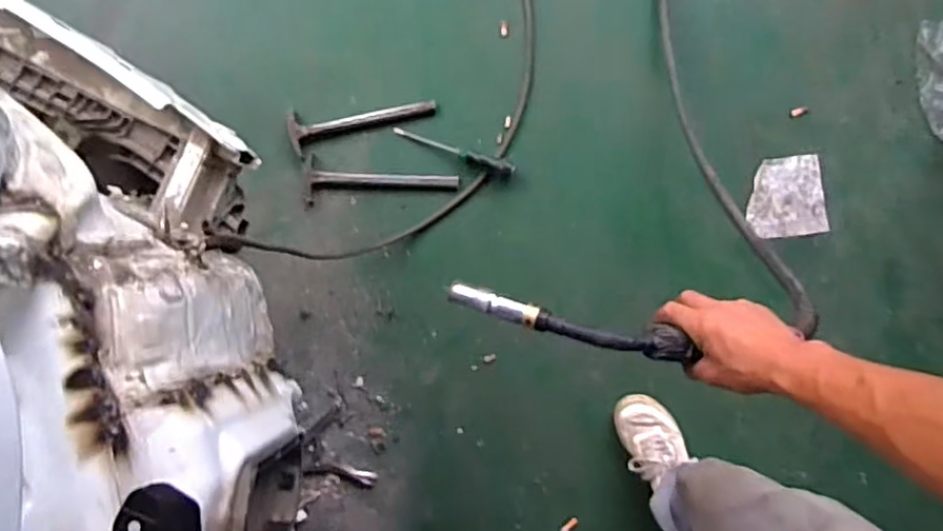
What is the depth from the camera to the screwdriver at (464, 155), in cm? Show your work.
Opposite edges: (394, 127), (513, 173)
Actual span across the view ≈ 25.2 cm
Span in the image = sqrt((513 - 394)^2 + (173 - 127)^2) = 128 px
Focal length ≈ 650 px
Distance from the camera = focal length * actual span / span in the image = 650 * 25.2 / 128 = 128.0 cm
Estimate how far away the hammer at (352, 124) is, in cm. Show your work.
Opposite edges: (291, 146), (434, 100)
Actual span across the view ≈ 30.5 cm
Span in the image = sqrt((434 - 291)^2 + (146 - 100)^2) = 150 px
Distance from the camera = focal length * actual span / span in the image = 650 * 30.5 / 150 = 132.2 cm
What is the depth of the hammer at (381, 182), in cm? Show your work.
Opposite edges: (305, 187), (459, 177)
Actual span across the view ≈ 31.3 cm
Span in the image = sqrt((459 - 305)^2 + (187 - 177)^2) = 154 px
Distance from the camera = focal length * actual span / span in the image = 650 * 31.3 / 154 = 132.1 cm
